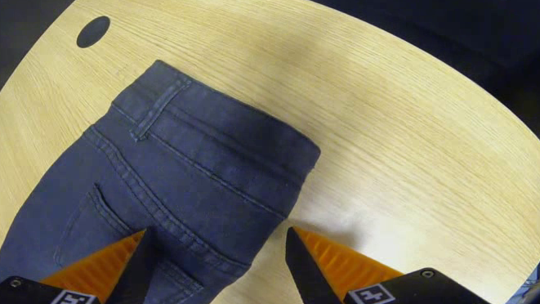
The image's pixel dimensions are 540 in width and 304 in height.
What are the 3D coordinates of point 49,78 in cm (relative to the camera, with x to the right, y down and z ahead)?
(-26.5, -9.9, 22.3)

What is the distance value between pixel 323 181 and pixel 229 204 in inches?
2.62

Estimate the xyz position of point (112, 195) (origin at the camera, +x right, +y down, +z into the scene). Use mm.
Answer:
(-118, 41, 172)

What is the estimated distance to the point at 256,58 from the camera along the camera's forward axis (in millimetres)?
208

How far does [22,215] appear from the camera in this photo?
17.0 cm

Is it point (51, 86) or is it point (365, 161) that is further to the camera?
point (51, 86)

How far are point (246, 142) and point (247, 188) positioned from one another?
0.04 m

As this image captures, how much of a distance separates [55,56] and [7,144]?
150 millimetres

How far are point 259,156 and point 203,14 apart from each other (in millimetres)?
179

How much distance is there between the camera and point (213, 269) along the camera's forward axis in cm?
15.7

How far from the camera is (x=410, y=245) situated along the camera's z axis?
162 mm

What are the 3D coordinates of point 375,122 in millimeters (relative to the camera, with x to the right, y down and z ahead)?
(81, -23, 187)

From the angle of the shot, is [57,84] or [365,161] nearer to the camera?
[365,161]

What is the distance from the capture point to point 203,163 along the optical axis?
17.7cm

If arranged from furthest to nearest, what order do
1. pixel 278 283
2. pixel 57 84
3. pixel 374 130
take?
pixel 57 84 > pixel 374 130 > pixel 278 283

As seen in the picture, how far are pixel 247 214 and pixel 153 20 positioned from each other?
24.2cm

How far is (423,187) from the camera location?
0.17m

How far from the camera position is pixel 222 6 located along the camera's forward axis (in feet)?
0.75

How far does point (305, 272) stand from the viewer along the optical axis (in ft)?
0.40

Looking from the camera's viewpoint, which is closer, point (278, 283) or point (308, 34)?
point (278, 283)

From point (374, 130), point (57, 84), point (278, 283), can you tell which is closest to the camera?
point (278, 283)

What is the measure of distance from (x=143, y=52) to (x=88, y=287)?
23.5 centimetres

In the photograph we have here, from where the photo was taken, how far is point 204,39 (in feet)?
0.71
